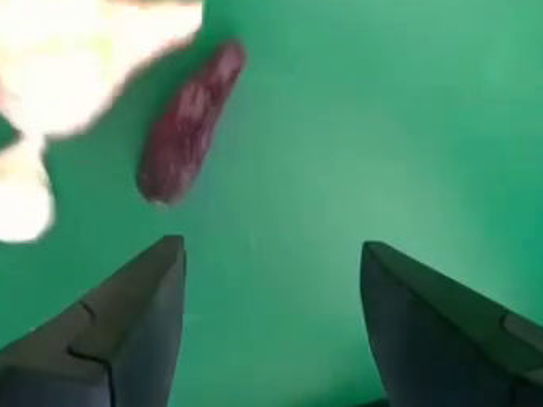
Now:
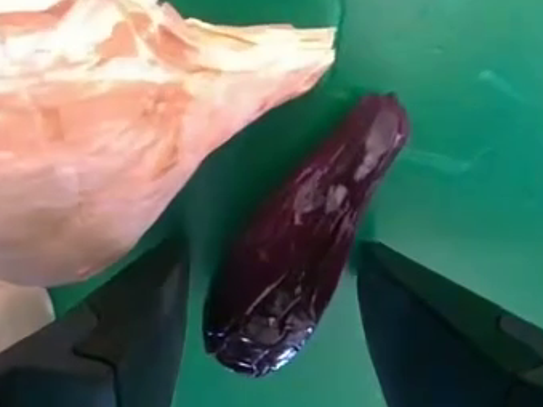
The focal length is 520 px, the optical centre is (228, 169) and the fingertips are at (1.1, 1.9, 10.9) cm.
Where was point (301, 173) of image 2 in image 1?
[184, 86]
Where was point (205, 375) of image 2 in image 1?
[141, 208]
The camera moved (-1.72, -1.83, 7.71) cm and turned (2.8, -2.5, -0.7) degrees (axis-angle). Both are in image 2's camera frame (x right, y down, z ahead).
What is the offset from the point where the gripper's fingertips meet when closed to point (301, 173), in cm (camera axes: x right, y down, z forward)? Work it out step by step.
In image 1: (184, 86)
Lens distortion: small
Without the rotation = (184, 86) rotated by (-2.8, 2.5, 0.7) degrees = (208, 112)
Disparity in x = 208 − 301 = -93 px
Pixels from centre = 208 − 228 = -20 px
Depth = (focal length × move right − pixels from centre × move ahead) / disparity = (520 × (-1.72) − (-20) × 7.71) / (-93) = (-894.4 − (-154.2)) / (-93) = -740.2 / (-93) = 8.0 cm
Right of the camera = (x − centre x) × depth / focal length = (301 − 228) × 8.0 / 520 = 1.1 cm
Down from the camera = (y − centre y) × depth / focal length = (173 − 169) × 8.0 / 520 = 0.1 cm
Offset = (right, down, depth) − fingertips = (1.1, 0.1, 8.0) − (1.1, 1.9, 10.9) = (0.0, -1.8, -2.9) cm
If I closed now, would that point be between the fingertips? no
